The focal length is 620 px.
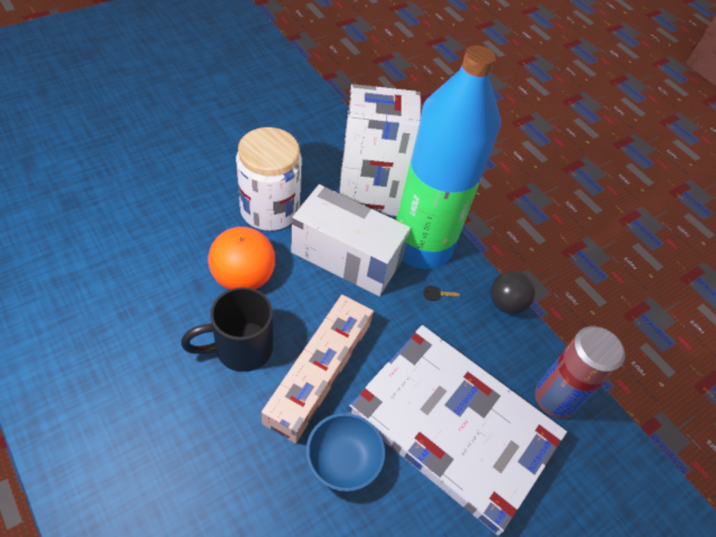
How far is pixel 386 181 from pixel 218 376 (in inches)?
13.29

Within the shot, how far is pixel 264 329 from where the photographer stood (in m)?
0.68

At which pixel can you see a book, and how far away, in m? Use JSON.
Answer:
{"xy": [459, 427], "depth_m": 0.701}

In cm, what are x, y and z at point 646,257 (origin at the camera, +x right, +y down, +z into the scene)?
(84.1, -3.1, 181.5)

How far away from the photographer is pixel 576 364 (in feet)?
2.14

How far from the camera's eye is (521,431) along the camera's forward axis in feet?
2.32

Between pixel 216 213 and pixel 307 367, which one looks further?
pixel 216 213

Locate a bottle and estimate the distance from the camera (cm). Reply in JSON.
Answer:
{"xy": [449, 160], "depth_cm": 68.6}

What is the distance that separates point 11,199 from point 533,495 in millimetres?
765

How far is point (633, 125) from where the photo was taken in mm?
2162

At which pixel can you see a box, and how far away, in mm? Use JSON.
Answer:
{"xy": [317, 369], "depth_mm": 707}

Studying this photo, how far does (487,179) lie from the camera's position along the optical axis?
1.93 m

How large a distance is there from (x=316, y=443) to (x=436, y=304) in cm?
25.0

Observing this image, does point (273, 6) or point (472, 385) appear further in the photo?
point (273, 6)

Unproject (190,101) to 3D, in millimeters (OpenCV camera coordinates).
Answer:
(-268, -268, 997)

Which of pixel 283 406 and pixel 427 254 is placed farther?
pixel 427 254

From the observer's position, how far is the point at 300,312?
790 mm

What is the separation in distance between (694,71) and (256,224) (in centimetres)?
222.0

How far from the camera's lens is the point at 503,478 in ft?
2.21

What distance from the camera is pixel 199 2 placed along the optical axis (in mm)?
1155
